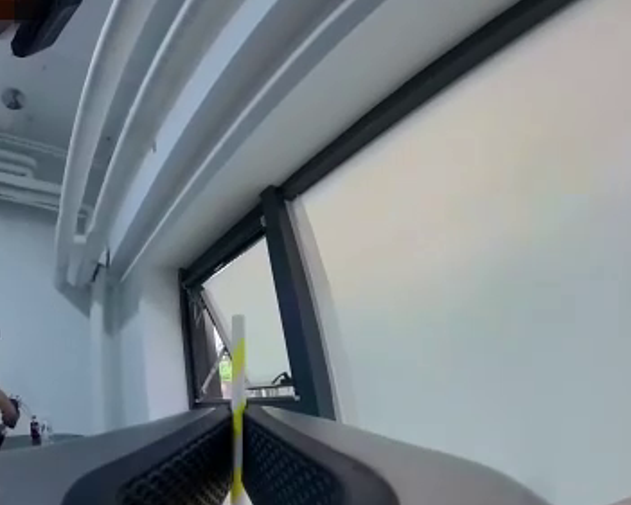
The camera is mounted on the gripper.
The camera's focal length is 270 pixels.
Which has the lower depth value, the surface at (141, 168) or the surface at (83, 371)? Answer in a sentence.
Weighing the surface at (141, 168) against the surface at (83, 371) for camera distance, the nearer is the surface at (141, 168).
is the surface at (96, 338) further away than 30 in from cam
Yes.
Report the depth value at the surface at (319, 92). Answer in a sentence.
The camera is separated from the surface at (319, 92) by 31.9 in.
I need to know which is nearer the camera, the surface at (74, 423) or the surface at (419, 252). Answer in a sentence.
When the surface at (74, 423) and the surface at (419, 252) are compared by distance to the camera, the closer is the surface at (419, 252).
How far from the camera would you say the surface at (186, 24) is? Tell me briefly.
The scene depth at the surface at (186, 24) is 25.2 in.
